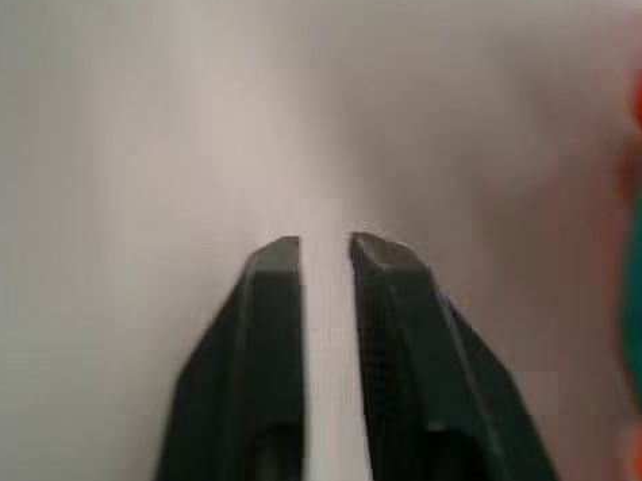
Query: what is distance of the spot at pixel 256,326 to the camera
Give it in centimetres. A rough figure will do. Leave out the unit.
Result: 7
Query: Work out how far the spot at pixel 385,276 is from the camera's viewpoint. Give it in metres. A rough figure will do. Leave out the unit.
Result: 0.07
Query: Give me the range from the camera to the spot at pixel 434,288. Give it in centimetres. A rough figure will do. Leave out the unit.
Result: 7
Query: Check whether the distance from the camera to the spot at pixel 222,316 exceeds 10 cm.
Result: no
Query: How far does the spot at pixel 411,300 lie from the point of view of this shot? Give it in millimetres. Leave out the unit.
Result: 70
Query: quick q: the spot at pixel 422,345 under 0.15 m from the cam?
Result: yes
